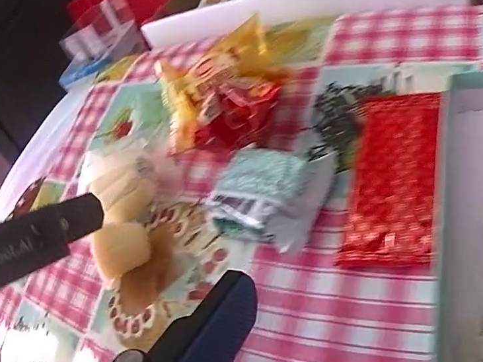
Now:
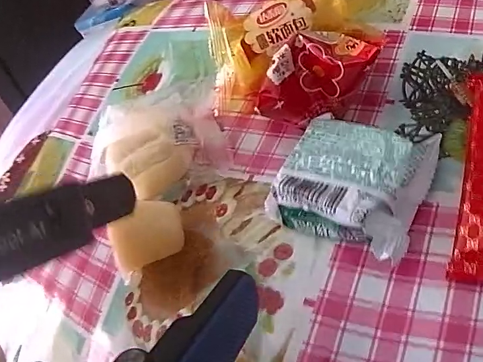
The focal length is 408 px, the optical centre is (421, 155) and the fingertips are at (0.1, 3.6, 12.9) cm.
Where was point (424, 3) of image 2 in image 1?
[337, 40]
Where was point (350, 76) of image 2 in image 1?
[262, 112]
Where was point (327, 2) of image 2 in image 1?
[252, 52]
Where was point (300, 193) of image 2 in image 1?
[224, 207]
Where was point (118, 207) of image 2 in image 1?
[89, 223]
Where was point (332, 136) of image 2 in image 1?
[250, 161]
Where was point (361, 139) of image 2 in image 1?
[269, 161]
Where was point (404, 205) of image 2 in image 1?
[303, 210]
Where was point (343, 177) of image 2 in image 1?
[254, 191]
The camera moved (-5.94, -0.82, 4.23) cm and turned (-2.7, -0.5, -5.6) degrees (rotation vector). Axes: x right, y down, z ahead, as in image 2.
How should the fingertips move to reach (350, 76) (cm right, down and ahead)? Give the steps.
In image 1: (262, 112)
Lens distortion: too large to triangulate
Depth by eye ≈ 19.9 cm
Right of the camera ≈ -3.5 cm
Down from the camera ≈ -4.0 cm
From the fingertips = (right, down, depth) - fingertips = (-3.5, -4.0, 19.9) - (0.1, 3.6, 12.9) = (-3.6, -7.6, 7.0) cm
Would the fingertips close on that exact spot? no
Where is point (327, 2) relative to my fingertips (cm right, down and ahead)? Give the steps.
In image 1: (252, 52)
Lens distortion: too large to triangulate
Depth by eye ≈ 23.2 cm
Right of the camera ≈ -5.7 cm
Down from the camera ≈ -9.3 cm
From the fingertips = (right, down, depth) - fingertips = (-5.7, -9.3, 23.2) - (0.1, 3.6, 12.9) = (-5.8, -12.9, 10.3) cm
Would the fingertips close on that exact spot? no
